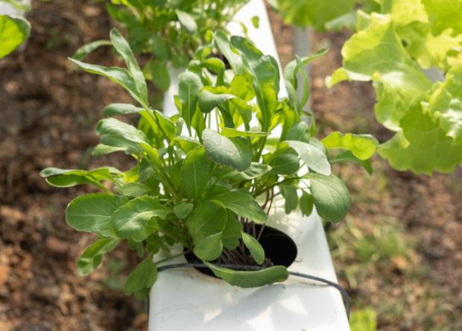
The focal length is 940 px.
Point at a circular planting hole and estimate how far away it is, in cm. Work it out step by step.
Pixel: (270, 245)
Edge pixels: (189, 262), (293, 244)
Size in the image = sqrt((293 - 189)**2 + (262 - 244)**2) = 106 px
True size ~ 5.5 cm
Distance = focal length * true size / size in the image = 940 * 5.5 / 106 = 48.8 cm
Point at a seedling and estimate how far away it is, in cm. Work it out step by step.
Pixel: (208, 163)
Edge pixels: (68, 217), (369, 136)
Size in the image = sqrt((369 - 68)**2 + (217 - 136)**2) = 312 px
True size ~ 14.9 cm
Distance = focal length * true size / size in the image = 940 * 14.9 / 312 = 44.9 cm
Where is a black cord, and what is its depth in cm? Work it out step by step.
Pixel: (257, 267)
Edge pixels: (157, 267), (345, 291)
Size in the image = sqrt((345 - 157)**2 + (291 - 267)**2) = 190 px
True size ~ 9.4 cm
Distance = focal length * true size / size in the image = 940 * 9.4 / 190 = 46.5 cm
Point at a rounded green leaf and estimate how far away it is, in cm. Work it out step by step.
Pixel: (250, 276)
Edge pixels: (211, 270), (287, 276)
Size in the image = sqrt((287 - 211)**2 + (276 - 270)**2) = 76 px
True size ~ 3.5 cm
Distance = focal length * true size / size in the image = 940 * 3.5 / 76 = 43.3 cm
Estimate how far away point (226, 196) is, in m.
0.44
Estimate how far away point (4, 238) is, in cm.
67.9
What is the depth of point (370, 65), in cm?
53.0
